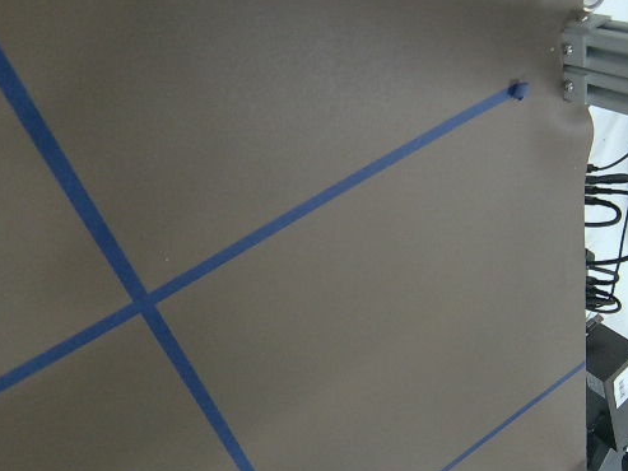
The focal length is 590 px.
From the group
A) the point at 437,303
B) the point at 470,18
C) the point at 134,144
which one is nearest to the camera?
the point at 134,144

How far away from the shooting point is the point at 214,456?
0.464 meters

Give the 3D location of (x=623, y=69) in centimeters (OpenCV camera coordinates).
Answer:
(22.9, -12.3, 43.2)

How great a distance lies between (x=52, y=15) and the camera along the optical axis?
285 millimetres

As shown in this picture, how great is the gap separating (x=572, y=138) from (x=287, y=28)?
307mm

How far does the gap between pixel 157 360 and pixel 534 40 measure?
36.6 centimetres

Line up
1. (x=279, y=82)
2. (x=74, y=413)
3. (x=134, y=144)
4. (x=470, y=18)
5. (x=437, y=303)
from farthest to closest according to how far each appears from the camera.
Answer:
1. (x=437, y=303)
2. (x=470, y=18)
3. (x=74, y=413)
4. (x=279, y=82)
5. (x=134, y=144)

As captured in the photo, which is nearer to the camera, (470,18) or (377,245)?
(470,18)

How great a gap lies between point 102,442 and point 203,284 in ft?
0.421

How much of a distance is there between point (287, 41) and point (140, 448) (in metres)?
0.297

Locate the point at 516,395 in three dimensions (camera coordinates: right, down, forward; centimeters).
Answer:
(22.8, 18.0, 66.8)

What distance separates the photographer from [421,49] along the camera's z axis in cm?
40.3

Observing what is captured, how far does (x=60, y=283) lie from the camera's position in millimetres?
343

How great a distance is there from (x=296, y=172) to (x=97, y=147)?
0.128m

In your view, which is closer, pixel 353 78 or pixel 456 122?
pixel 353 78

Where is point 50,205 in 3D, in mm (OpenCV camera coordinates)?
(-143, -16, 322)

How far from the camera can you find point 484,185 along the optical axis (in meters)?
0.495

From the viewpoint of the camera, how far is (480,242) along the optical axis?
52.3 centimetres

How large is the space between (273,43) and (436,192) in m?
0.189

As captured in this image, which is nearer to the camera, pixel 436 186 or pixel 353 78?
pixel 353 78

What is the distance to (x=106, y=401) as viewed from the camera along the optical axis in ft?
1.286

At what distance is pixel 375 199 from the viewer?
43.9 centimetres

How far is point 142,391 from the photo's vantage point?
40.4 cm
